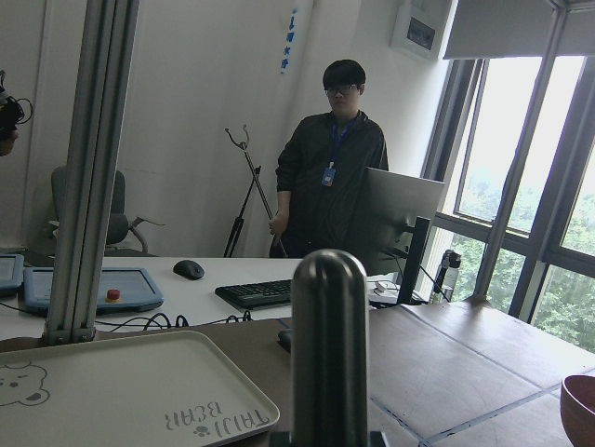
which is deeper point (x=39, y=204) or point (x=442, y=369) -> point (x=39, y=204)
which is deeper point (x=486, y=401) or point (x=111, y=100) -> point (x=486, y=401)
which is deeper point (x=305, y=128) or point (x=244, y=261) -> point (x=305, y=128)
